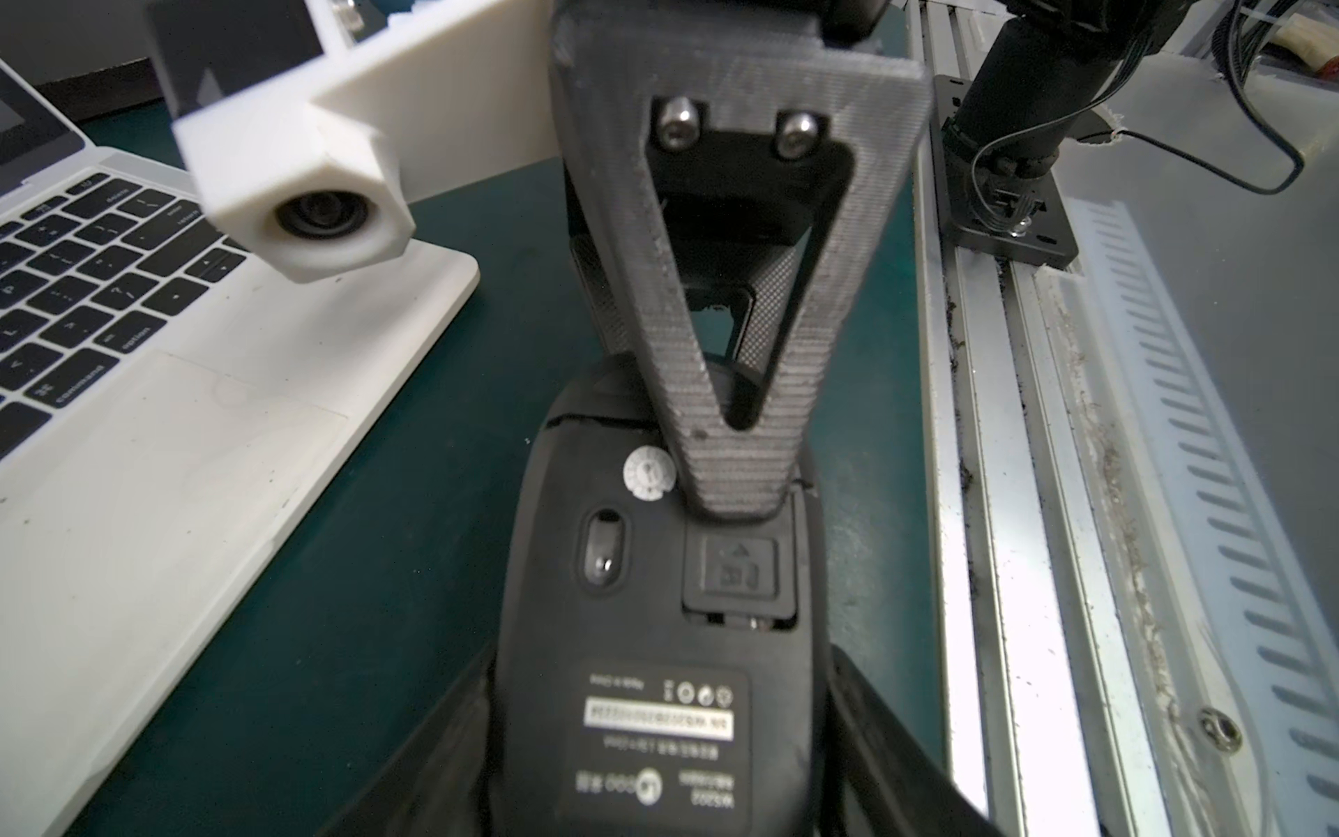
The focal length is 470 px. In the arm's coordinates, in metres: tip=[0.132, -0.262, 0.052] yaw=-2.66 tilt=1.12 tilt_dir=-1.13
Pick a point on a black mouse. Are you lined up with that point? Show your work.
Black mouse: at (651, 651)
Spot straight below the gripper: (663, 671)
Offset right in the picture ≈ -0.004 m
Offset up in the picture ≈ -0.001 m
Picture right, in the arm's axes = (cos(yaw), sin(yaw)) = (cos(-2.66), sin(-2.66)) = (-0.886, -0.463)
Picture up, in the arm's axes = (-sin(yaw), cos(yaw)) = (0.463, -0.886)
Move = offset right · picture right + offset up · picture up = -0.004 · (-0.886, -0.463) + (-0.001) · (0.463, -0.886) = (0.003, 0.003) m
New position = tip + move = (0.132, -0.262) + (0.003, 0.003) = (0.135, -0.259) m
Length of the move = √(0.003² + 0.003²) = 0.004 m
Lined up (within 0.02 m)? 0.004 < 0.02, so yes
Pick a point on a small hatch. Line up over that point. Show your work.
Small hatch: at (738, 570)
Spot straight below the gripper: (663, 671)
Offset right in the picture ≈ 0.010 m
Offset up in the picture ≈ 0.009 m
Picture right, in the arm's axes = (cos(yaw), sin(yaw)) = (cos(-2.66), sin(-2.66)) = (-0.886, -0.463)
Picture up, in the arm's axes = (-sin(yaw), cos(yaw)) = (0.463, -0.886)
Move = offset right · picture right + offset up · picture up = 0.010 · (-0.886, -0.463) + 0.009 · (0.463, -0.886) = (-0.005, -0.013) m
New position = tip + move = (0.132, -0.262) + (-0.005, -0.013) = (0.127, -0.275) m
Length of the move = √((-0.005)² + (-0.013)²) = 0.014 m
Already lined up (within 0.02 m)? 0.014 < 0.02, so yes
